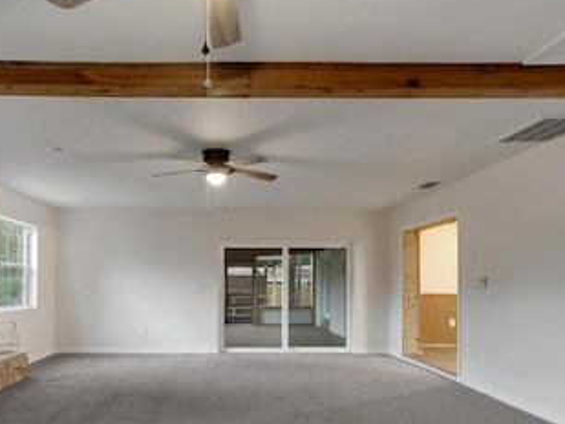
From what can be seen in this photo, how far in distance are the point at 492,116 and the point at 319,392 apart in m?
3.11

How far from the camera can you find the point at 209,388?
5.00m

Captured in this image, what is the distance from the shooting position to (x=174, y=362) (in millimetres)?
6572

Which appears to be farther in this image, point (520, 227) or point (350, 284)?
point (350, 284)

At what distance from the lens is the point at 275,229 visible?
8.00 meters

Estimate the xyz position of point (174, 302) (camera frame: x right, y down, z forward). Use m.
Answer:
(-1.86, 1.55, 7.59)

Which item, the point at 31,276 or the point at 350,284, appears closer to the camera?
the point at 31,276

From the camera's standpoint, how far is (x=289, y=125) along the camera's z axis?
12.7ft

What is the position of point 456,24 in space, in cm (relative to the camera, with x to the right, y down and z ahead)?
(84, -92, 266)

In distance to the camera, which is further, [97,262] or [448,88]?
[97,262]

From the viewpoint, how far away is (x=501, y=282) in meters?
5.14

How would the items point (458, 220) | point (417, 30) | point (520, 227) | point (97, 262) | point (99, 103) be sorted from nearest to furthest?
point (417, 30)
point (99, 103)
point (520, 227)
point (458, 220)
point (97, 262)

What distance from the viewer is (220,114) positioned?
3553 mm

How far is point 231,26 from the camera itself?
205 centimetres

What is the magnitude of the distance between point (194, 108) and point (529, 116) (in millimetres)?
2502

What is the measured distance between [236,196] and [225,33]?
15.0 feet

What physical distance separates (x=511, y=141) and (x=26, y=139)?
4.28 metres

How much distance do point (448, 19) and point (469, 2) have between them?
152 millimetres

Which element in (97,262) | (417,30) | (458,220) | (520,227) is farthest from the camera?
(97,262)

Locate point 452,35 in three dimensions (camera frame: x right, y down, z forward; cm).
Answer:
(87, -90, 277)

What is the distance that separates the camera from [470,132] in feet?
13.9

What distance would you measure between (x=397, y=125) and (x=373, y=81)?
1.01 meters

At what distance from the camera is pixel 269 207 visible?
24.9 ft
